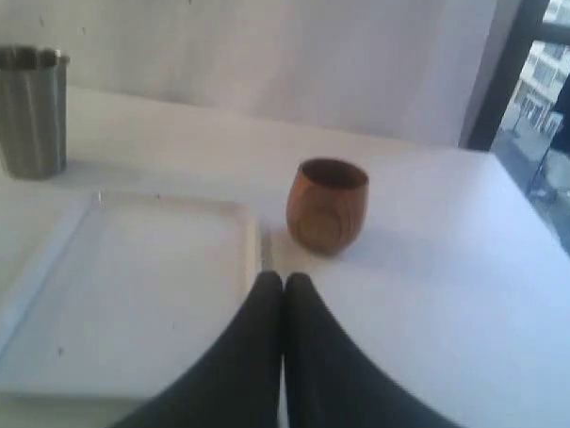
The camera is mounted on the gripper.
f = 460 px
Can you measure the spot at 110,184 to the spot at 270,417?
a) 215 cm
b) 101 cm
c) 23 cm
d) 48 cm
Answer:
d) 48 cm
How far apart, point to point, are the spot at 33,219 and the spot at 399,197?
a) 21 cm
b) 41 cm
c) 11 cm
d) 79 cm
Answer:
b) 41 cm
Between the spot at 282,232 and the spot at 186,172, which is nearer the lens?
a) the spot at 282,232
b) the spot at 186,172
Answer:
a) the spot at 282,232
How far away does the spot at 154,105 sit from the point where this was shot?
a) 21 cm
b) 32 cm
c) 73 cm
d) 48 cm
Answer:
c) 73 cm
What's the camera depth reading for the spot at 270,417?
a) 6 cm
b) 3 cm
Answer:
a) 6 cm
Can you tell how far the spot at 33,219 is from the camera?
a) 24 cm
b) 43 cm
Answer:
b) 43 cm
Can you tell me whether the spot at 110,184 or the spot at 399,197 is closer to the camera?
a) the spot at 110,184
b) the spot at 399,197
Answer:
a) the spot at 110,184
